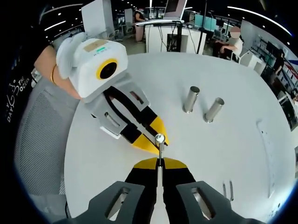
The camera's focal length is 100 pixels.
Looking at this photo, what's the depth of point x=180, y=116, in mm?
About 217 millimetres.
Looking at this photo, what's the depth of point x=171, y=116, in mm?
About 216 millimetres.
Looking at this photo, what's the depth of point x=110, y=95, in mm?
About 145 millimetres.
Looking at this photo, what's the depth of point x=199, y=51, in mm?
About 1578 millimetres.
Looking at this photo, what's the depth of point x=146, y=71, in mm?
About 322 millimetres.
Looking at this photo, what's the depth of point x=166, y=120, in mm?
About 212 millimetres.
